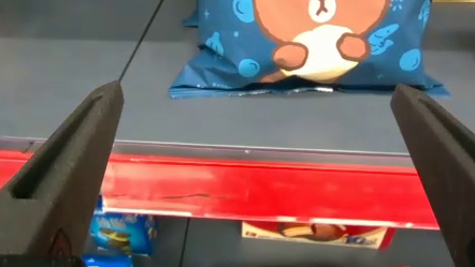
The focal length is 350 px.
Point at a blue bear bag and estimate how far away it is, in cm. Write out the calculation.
Location: (316, 3)
Edge pixels: (199, 4), (430, 4)
Apparent size = 430 - 199 = 231 px
Actual size ~ 16.5 cm
Depth = focal length * actual size / apparent size = 350 * 16.5 / 231 = 25.0 cm
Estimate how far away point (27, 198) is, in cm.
7.6
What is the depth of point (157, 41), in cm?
34.3
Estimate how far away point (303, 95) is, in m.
0.278
